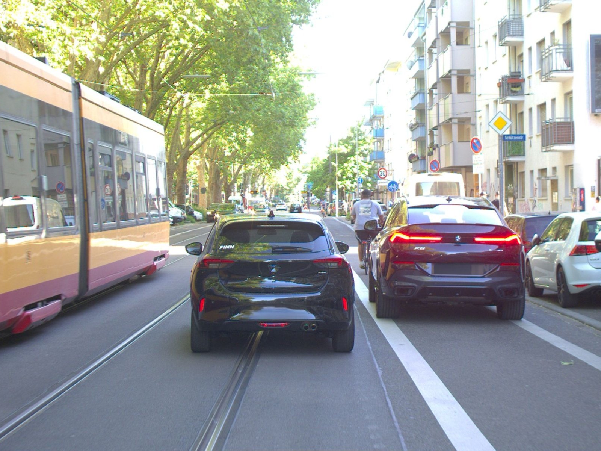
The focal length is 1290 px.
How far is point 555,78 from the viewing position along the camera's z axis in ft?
163

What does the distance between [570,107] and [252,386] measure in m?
41.7

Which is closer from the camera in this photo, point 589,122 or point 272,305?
point 272,305

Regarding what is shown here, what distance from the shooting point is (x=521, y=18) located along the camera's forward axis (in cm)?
5849

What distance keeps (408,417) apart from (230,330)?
11.4ft

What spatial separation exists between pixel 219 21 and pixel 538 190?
53.8ft

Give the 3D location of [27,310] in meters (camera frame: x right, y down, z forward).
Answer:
(-2.89, 0.90, 13.65)

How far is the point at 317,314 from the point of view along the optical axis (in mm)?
12744

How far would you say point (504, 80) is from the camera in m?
67.0

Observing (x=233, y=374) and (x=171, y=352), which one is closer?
(x=233, y=374)

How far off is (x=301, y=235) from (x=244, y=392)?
9.13ft

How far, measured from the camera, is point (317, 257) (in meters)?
12.7

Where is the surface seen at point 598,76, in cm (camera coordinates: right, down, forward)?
(1064, -525, 4579)

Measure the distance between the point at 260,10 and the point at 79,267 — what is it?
36.6 m

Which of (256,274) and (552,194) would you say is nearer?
(256,274)

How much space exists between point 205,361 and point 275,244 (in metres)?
1.38

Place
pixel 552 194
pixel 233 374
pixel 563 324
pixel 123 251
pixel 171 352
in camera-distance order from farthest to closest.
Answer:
pixel 552 194 > pixel 123 251 > pixel 563 324 > pixel 171 352 > pixel 233 374

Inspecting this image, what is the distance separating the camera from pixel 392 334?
613 inches

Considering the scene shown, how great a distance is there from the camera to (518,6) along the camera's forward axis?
62188mm

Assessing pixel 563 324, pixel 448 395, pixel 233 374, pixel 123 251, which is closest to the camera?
pixel 448 395

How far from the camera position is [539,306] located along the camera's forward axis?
20.4m

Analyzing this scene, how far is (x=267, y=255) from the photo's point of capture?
12.6 m

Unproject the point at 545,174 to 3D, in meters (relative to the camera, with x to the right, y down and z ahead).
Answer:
(10.95, -2.27, 57.52)
